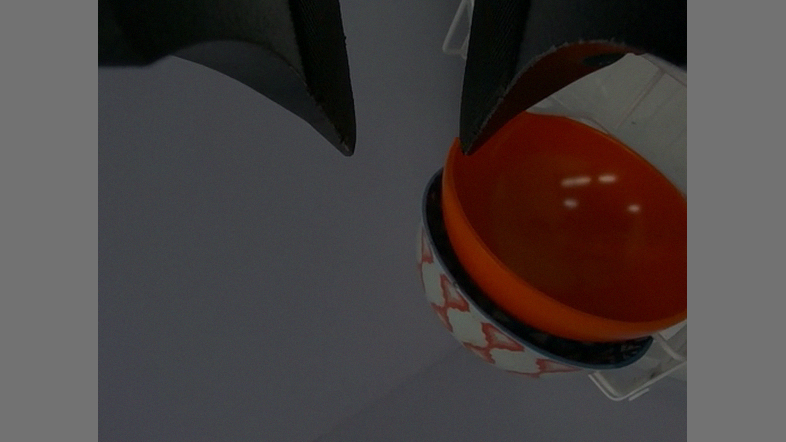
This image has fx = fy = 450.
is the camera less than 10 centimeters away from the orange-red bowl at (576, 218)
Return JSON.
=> {"estimate": false}
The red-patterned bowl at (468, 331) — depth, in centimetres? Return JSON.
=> {"estimate_cm": 17.2}
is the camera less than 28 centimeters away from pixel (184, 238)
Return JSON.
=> {"estimate": false}
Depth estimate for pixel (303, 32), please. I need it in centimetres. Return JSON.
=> {"estimate_cm": 6.8}
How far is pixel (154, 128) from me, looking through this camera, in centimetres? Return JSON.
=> {"estimate_cm": 37.9}
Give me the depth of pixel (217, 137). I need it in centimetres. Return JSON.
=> {"estimate_cm": 41.1}
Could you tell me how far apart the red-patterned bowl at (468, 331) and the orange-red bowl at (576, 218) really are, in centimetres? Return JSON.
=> {"estimate_cm": 8.0}
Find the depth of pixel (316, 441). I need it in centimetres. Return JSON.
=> {"estimate_cm": 49.0}
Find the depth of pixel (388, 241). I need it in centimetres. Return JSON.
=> {"estimate_cm": 54.0}
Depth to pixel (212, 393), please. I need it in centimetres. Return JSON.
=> {"estimate_cm": 42.5}
